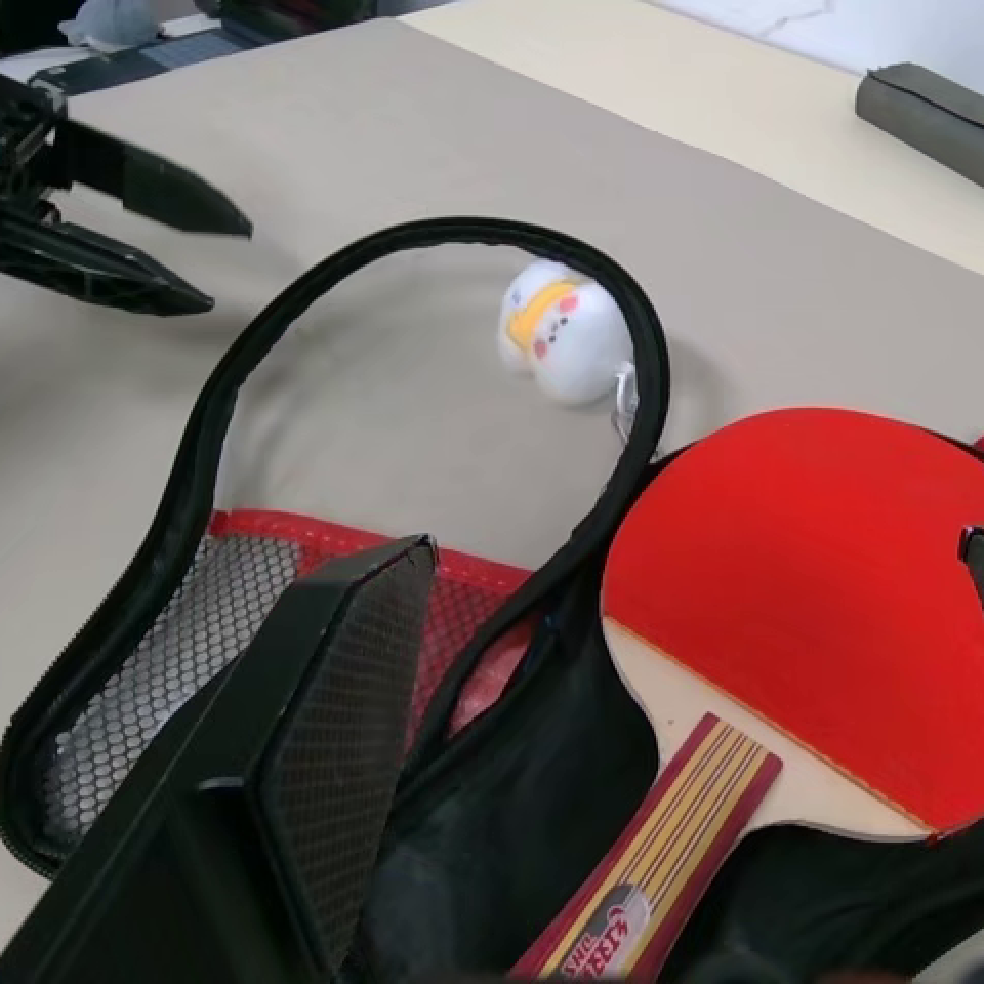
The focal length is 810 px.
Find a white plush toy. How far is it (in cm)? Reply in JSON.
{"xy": [564, 333], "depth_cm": 32.4}
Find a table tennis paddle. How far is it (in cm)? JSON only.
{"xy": [833, 736], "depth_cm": 21.8}
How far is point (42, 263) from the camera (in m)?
0.29
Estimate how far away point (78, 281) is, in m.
0.30
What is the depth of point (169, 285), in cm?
31.5
